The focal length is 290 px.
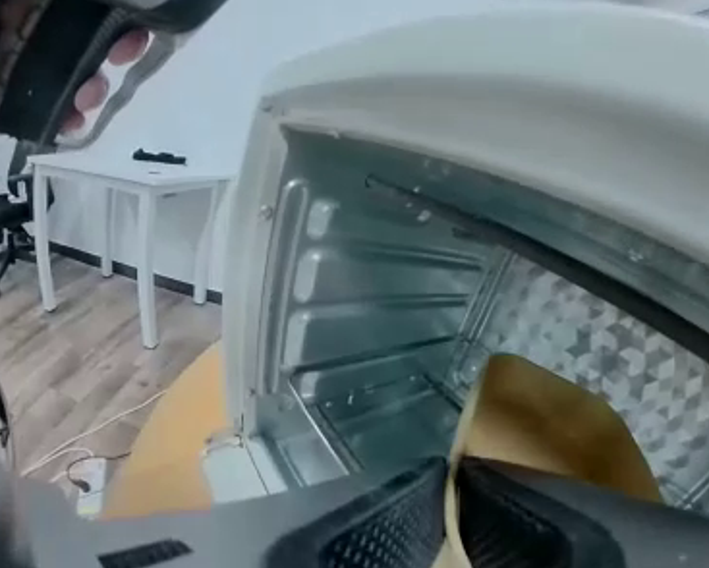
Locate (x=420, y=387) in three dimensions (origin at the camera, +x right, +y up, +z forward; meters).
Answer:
(0.069, -0.116, 0.308)

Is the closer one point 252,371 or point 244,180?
point 244,180

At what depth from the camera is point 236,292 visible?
174 millimetres

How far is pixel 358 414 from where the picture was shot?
276 mm

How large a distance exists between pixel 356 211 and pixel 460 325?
7.64 inches

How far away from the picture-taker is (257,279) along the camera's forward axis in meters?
0.167

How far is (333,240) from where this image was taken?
0.585 feet

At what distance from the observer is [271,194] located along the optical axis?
0.494 feet

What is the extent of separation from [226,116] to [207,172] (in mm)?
312

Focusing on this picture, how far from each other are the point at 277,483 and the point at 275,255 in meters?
0.159

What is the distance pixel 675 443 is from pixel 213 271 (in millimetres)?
1984

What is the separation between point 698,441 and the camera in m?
0.105

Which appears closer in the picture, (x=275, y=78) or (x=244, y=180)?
(x=275, y=78)

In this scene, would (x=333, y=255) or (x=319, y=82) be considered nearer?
(x=319, y=82)

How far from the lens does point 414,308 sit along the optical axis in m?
0.249

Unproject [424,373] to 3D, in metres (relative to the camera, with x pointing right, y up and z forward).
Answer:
(0.073, -0.100, 0.305)

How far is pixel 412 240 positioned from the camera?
0.210 metres

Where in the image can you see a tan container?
(565, 420)
